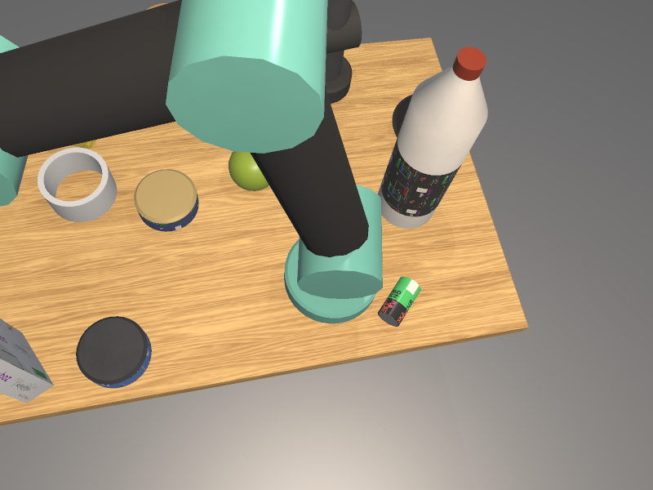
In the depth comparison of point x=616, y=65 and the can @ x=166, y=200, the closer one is the can @ x=166, y=200.
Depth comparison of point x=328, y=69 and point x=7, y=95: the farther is point x=328, y=69.
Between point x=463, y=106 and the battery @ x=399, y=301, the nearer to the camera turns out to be point x=463, y=106.
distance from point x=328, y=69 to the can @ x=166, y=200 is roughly 0.311 metres
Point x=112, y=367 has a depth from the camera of 0.694 metres.
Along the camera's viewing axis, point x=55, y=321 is 0.745 metres out.
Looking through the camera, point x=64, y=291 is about 0.762 metres away.
